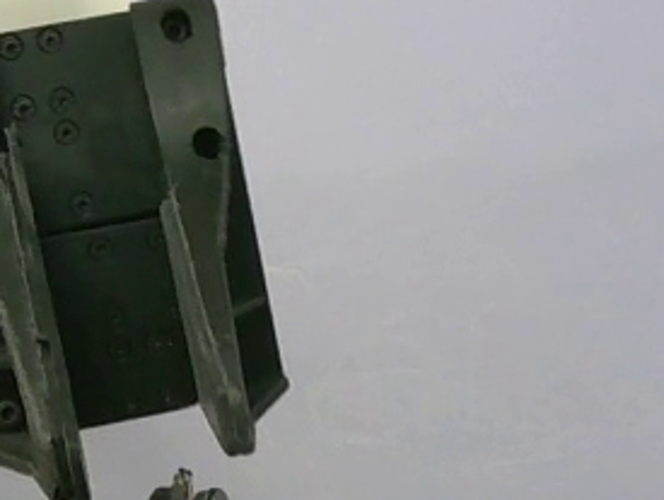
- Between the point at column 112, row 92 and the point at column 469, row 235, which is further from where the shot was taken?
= point at column 469, row 235
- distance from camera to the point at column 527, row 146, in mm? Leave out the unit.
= 817
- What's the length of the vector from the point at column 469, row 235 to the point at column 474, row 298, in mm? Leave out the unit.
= 56
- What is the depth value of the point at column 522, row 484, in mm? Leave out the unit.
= 897
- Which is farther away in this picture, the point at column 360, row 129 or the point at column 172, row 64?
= point at column 360, row 129
